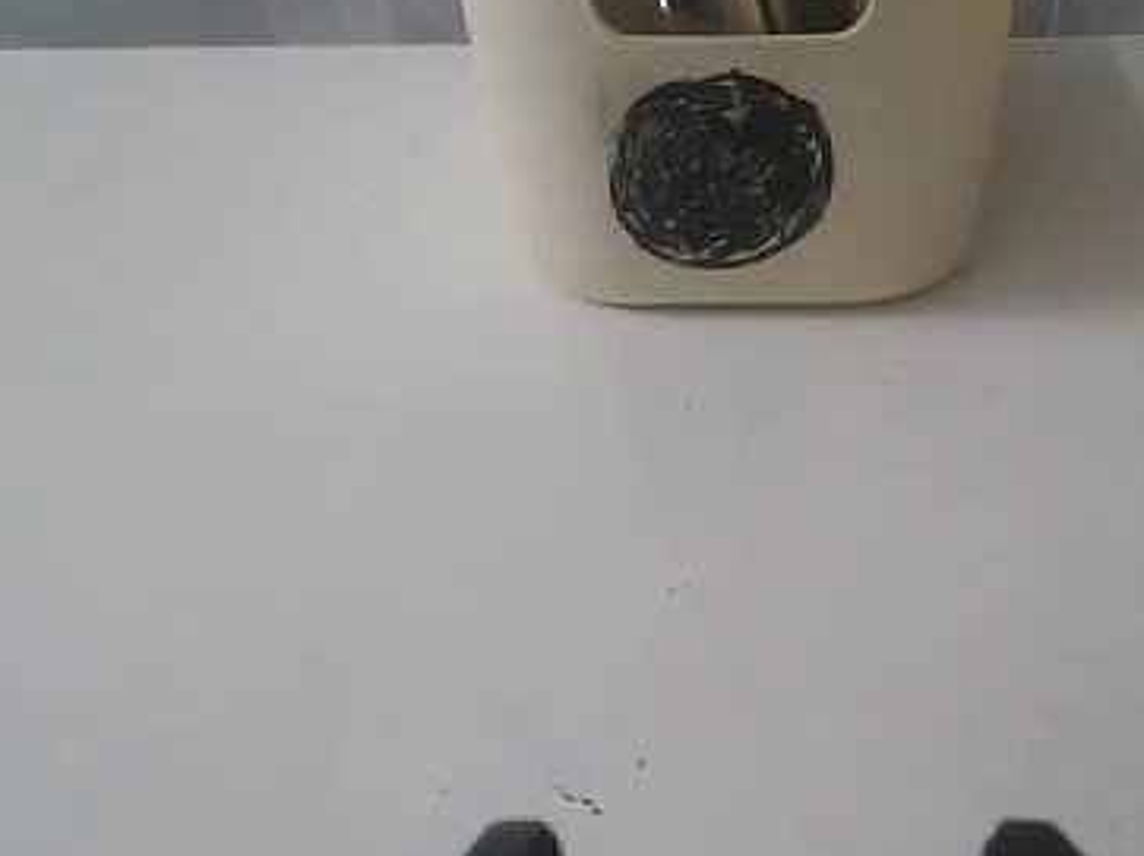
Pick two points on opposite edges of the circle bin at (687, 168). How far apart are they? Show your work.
Actual size: about 15.3 cm
Edge pixels: (478, 66), (1000, 66)
Apparent size = 1000 - 478 = 522 px
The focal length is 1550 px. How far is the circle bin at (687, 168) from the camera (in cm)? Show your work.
Depth = focal length * actual size / apparent size = 1550 * 15.3 / 522 = 45.4 cm
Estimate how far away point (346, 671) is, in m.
0.367
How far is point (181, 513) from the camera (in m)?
0.420
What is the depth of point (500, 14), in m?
0.437
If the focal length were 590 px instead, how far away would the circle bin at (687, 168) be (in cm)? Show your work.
Depth = focal length * actual size / apparent size = 590 * 15.3 / 522 = 17.3 cm
